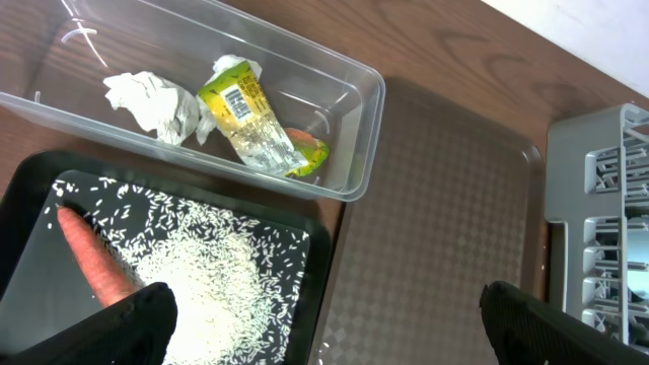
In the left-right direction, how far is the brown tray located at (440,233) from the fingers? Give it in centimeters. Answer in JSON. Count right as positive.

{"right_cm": 14.8}

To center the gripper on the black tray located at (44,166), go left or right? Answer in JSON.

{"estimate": "left"}

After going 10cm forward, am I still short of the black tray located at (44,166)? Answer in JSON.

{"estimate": true}

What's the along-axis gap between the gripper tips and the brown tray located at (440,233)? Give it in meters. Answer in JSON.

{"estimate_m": 0.287}

